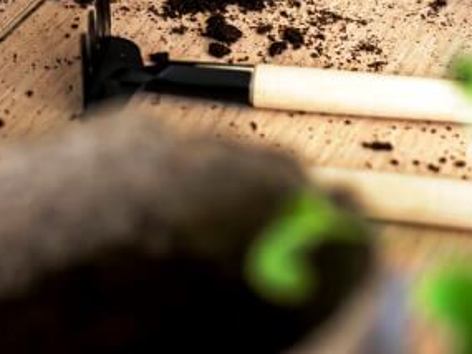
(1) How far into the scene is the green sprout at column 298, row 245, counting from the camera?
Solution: Around 0.376 meters.
